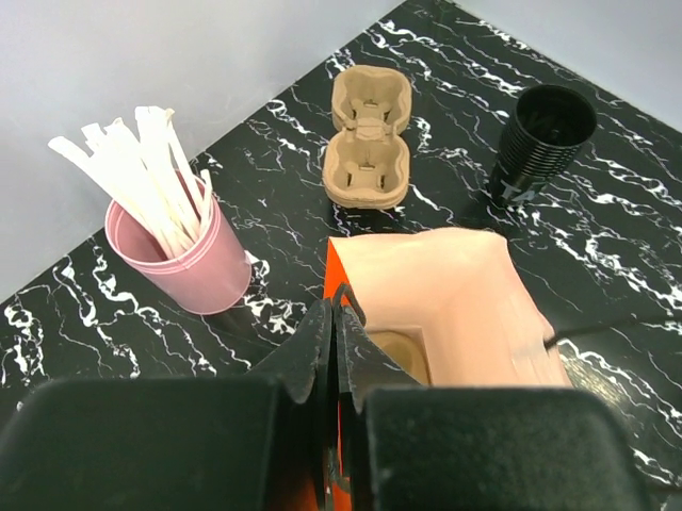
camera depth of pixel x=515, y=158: 46.9cm
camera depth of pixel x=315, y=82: 66.3cm
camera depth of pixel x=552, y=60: 67.6cm
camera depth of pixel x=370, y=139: 53.6cm
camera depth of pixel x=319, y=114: 63.6cm
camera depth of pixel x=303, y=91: 65.6cm
